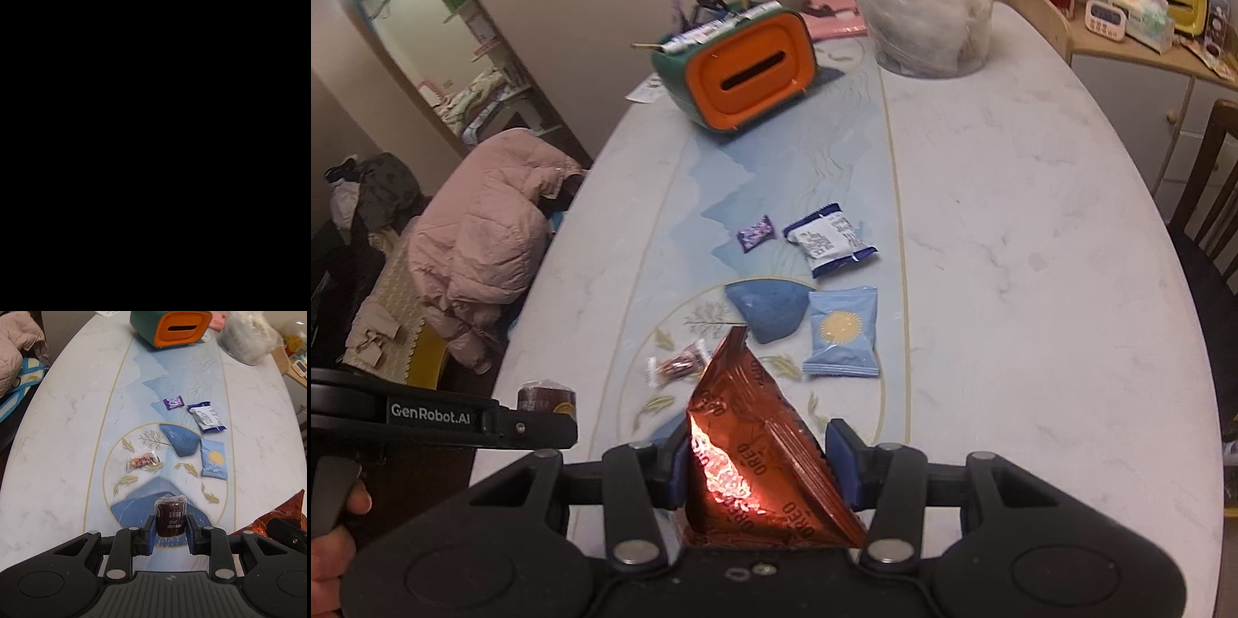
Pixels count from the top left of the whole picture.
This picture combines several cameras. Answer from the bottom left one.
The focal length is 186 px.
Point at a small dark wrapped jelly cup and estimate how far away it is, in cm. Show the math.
Position in the image: (170, 517)
Endpoints: (155, 516), (185, 516)
Apparent size = 185 − 155 = 30 px
Physical size ≈ 2.4 cm
Distance from the camera = focal length × physical size / apparent size = 186 × 2.4 / 30 = 14.9 cm
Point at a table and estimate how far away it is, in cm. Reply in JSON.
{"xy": [49, 449], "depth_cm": 29.8}
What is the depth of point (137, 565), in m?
0.29
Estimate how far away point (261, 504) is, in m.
0.40
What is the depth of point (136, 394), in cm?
38.1
